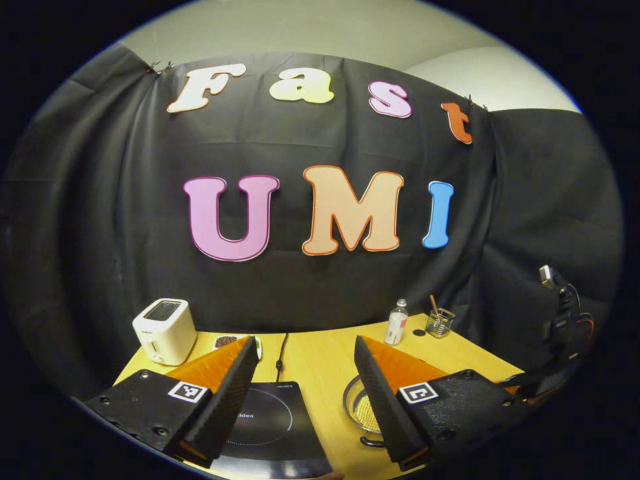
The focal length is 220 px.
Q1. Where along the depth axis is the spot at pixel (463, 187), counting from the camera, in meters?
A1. 0.734

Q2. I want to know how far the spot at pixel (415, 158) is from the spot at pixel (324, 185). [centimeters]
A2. 37.0

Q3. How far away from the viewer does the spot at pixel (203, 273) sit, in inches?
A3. 23.4

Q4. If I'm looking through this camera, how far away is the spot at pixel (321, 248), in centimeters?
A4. 63.6

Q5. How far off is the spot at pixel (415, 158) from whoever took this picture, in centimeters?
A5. 65.7

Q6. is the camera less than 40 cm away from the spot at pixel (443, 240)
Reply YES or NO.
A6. NO

